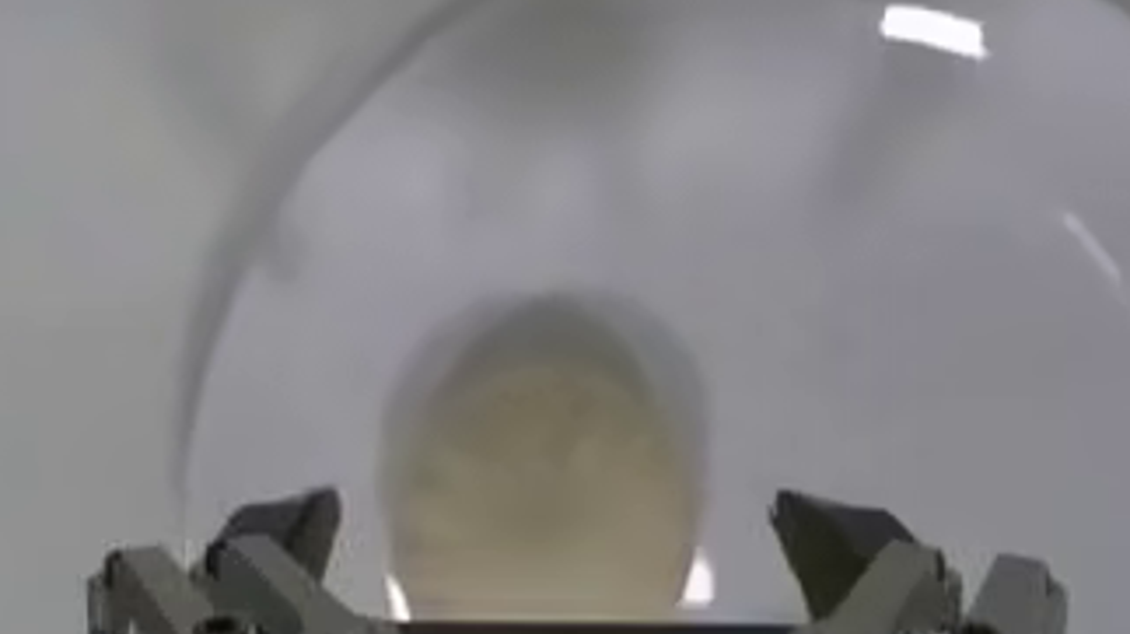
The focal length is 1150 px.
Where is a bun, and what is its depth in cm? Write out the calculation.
Location: (544, 464)
Endpoints: (393, 486), (690, 486)
Size in the image = 690 − 393 = 297 px
True size ≈ 7.9 cm
Distance = focal length × true size ÷ size in the image = 1150 × 7.9 ÷ 297 = 30.6 cm
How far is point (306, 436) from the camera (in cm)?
30.0
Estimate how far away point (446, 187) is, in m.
0.302
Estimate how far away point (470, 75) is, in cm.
29.7
